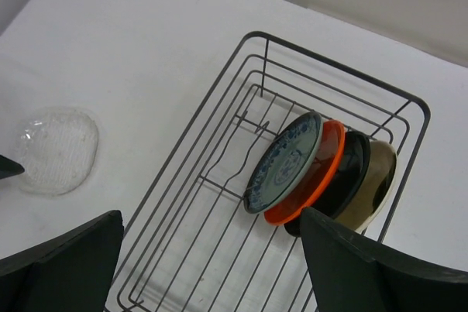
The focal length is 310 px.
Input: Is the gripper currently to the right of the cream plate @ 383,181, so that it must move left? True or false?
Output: false
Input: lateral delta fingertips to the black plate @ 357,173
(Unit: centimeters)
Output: 14.7 centimeters to the right
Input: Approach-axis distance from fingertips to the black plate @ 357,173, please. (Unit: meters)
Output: 0.124 meters
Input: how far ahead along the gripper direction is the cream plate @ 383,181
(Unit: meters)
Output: 0.115 meters
